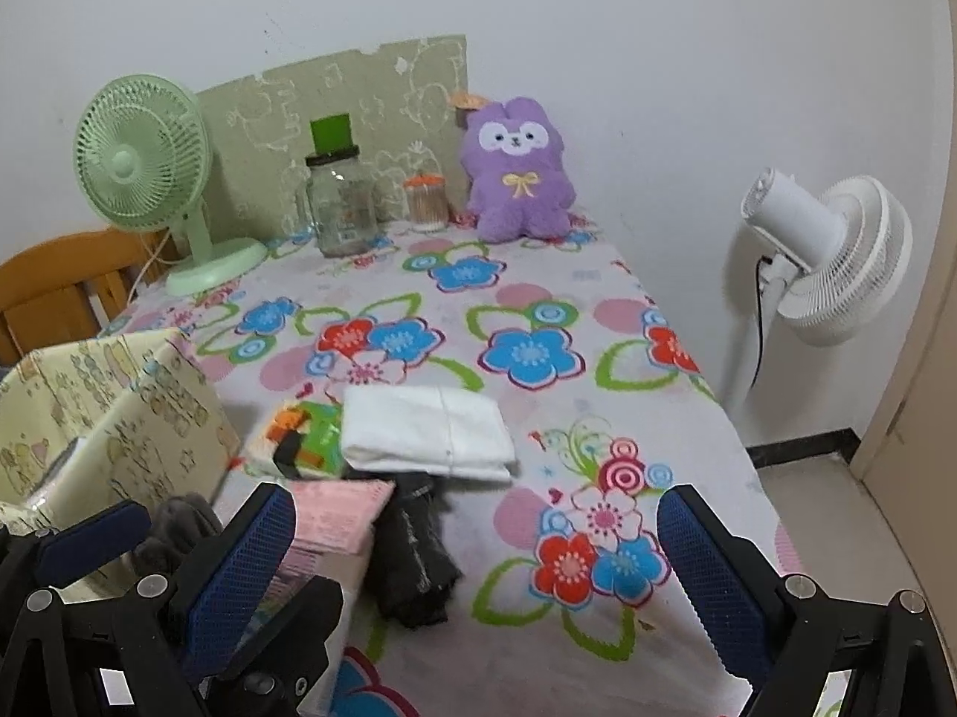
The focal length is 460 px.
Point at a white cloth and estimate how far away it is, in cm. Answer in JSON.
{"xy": [394, 426], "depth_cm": 22.0}
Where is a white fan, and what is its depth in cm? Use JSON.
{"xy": [844, 245], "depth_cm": 47.2}
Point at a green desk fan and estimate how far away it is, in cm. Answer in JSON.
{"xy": [142, 148], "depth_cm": 39.2}
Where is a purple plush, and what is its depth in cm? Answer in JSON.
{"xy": [522, 192], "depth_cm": 53.0}
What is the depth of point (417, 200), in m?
0.595
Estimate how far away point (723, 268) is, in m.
0.731
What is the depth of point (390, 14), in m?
0.510
